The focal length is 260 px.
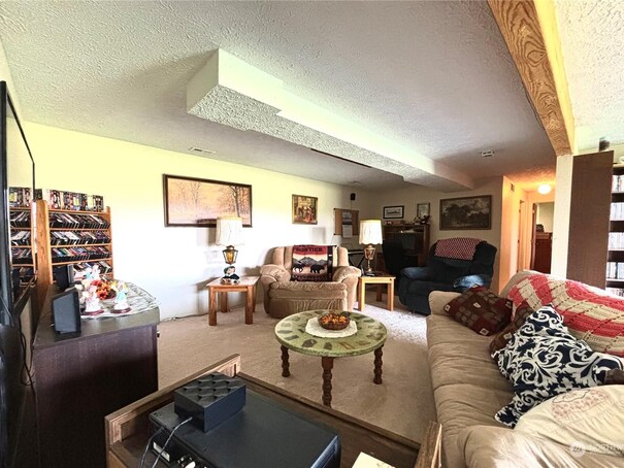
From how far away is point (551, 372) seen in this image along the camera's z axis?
3.22 feet

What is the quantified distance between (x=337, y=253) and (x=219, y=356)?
225cm

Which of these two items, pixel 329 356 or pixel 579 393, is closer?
pixel 579 393

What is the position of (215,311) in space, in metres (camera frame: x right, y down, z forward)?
(-1.10, 0.89, 3.06)

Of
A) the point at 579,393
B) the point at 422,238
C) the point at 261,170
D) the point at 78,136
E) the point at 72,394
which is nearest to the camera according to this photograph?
the point at 579,393

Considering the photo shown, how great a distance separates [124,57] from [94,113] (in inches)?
41.5

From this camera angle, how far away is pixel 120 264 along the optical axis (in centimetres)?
291

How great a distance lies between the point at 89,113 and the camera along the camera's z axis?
2210 millimetres

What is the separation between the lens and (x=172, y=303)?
3269 mm

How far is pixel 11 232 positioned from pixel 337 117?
2066 millimetres

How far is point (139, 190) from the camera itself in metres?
3.03

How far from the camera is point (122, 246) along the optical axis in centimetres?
293

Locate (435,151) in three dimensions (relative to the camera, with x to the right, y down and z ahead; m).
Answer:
(1.44, -0.96, 3.04)

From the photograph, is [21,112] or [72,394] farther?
[21,112]

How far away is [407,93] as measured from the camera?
177cm

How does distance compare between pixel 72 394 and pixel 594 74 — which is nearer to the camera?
pixel 72 394

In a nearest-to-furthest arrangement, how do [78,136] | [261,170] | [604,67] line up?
[604,67]
[78,136]
[261,170]

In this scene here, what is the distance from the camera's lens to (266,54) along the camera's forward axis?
1427 mm

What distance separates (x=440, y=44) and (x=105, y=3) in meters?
1.51

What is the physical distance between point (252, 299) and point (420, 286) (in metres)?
2.16

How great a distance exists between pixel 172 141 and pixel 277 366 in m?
2.49

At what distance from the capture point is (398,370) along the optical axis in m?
2.06

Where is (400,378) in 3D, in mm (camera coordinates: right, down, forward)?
(661, 1076, 1948)
